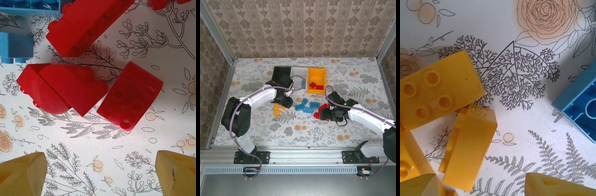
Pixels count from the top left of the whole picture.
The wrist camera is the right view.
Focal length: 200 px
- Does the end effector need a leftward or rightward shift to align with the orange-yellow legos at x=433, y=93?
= left
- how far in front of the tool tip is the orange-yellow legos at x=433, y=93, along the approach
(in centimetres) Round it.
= 4
